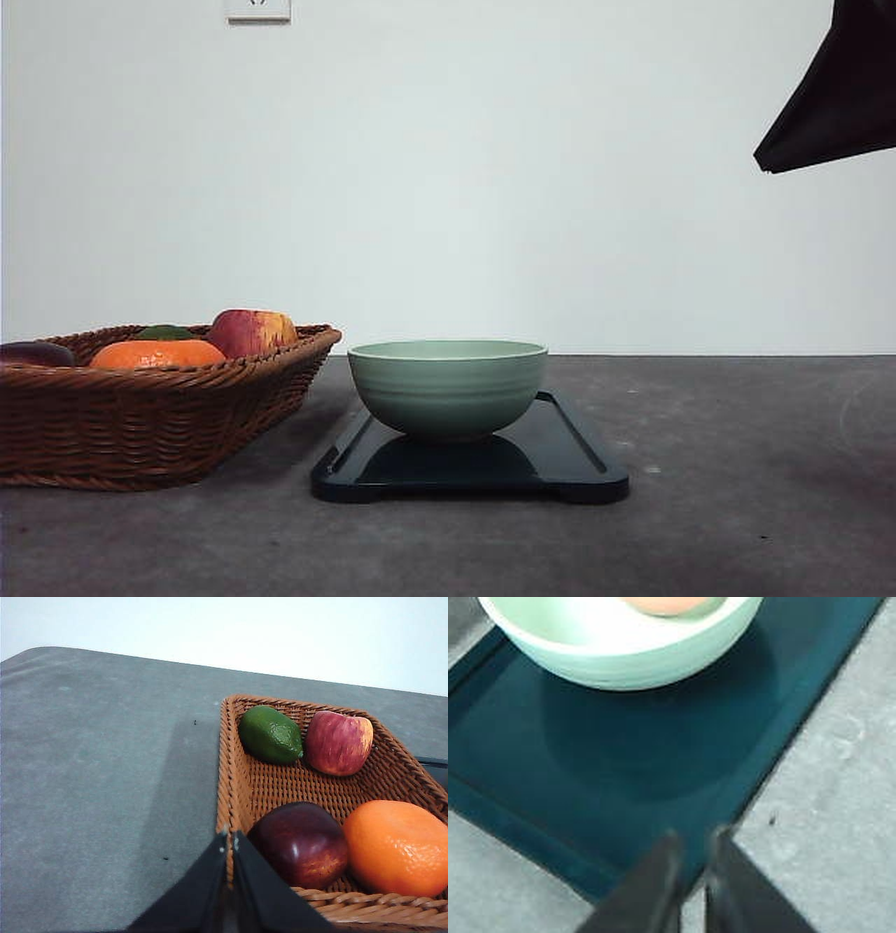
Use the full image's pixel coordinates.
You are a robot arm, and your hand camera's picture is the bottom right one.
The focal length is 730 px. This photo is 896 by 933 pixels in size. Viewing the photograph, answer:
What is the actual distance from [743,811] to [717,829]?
17mm

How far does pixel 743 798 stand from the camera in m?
0.30

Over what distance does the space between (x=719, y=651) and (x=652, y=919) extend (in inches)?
8.90

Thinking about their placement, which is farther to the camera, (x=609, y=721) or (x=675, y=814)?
(x=609, y=721)

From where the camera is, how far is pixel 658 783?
0.32 metres

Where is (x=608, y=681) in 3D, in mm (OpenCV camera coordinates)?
(-26, -34, 301)

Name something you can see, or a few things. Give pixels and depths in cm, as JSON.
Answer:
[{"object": "tray", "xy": [646, 761], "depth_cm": 32.4}, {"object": "green bowl", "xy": [564, 609], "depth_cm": 35.7}]

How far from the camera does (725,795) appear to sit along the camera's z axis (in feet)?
1.00

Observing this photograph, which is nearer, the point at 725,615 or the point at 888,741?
the point at 725,615

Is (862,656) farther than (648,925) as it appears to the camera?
Yes

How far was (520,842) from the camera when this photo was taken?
12.03 inches

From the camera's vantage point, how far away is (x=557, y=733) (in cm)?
33.8

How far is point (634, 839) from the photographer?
304mm

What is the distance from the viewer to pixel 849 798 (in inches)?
12.02

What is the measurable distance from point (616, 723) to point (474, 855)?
0.08 m

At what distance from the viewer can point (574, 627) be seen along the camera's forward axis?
356 millimetres

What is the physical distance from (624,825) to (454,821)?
7.6 cm

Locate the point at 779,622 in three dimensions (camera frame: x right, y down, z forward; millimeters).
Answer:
(53, -70, 356)
